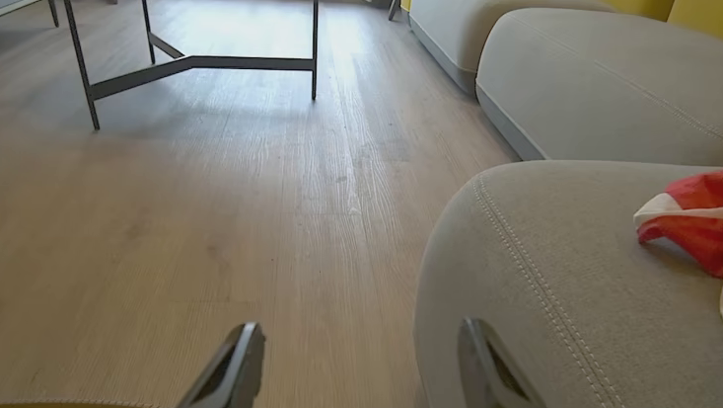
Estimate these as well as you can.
**Find out if the spot at x=160, y=187 is farther than 0.5 meters from the camera**
Yes

**Find out if the spot at x=429, y=26 is farther than 1 meter from the camera**
Yes

**Find out if the spot at x=181, y=119 is farther than 3.1 meters from the camera**
No

**Find out if the spot at x=148, y=95 is farther than 2.3 meters from the camera**
No

**Find out if the spot at x=437, y=27 is farther than 1 meter from the camera**
Yes

**Find out if the spot at x=482, y=350 is farther than 0.2 meters from the camera**
No

**From the camera, how far is the spot at x=411, y=359? Reply in plain English.**
It's roughly 0.72 meters from the lens.

